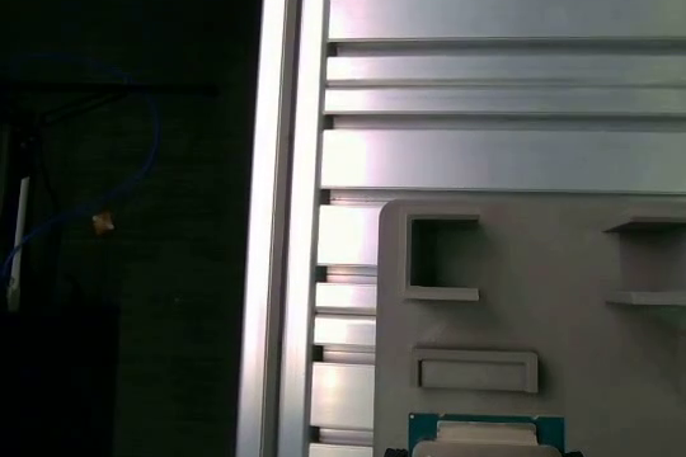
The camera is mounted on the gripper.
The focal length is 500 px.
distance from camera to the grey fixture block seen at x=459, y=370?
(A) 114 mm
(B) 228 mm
B
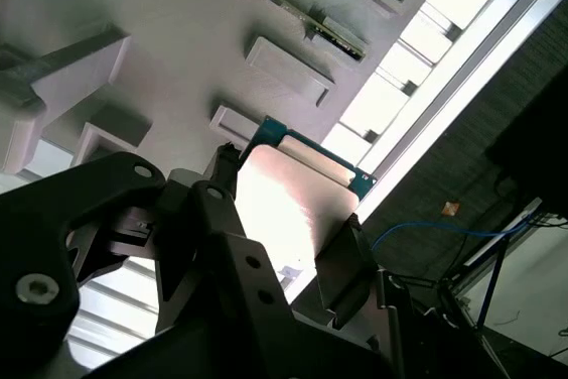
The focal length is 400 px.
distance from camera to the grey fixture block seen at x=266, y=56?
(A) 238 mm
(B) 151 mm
A
